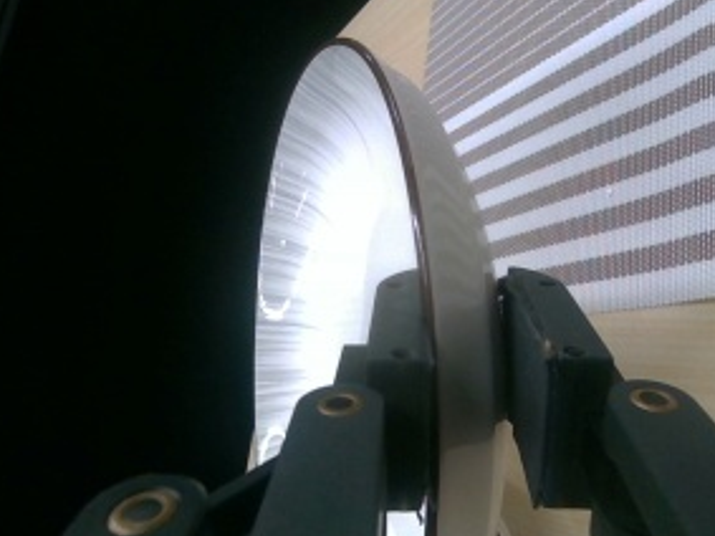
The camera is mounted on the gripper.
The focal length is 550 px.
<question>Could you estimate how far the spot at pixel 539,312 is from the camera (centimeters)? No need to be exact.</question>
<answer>8 centimeters from the camera.</answer>
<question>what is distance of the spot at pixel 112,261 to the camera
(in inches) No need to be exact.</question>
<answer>The depth is 48 inches.</answer>
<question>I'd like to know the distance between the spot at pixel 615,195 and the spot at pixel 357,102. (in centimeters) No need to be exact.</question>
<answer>About 13 centimeters.</answer>
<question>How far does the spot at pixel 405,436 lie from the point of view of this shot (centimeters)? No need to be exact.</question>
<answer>Roughly 8 centimeters.</answer>
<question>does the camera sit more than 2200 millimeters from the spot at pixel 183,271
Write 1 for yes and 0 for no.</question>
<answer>0</answer>
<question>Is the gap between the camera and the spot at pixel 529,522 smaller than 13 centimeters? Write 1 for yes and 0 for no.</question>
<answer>0</answer>
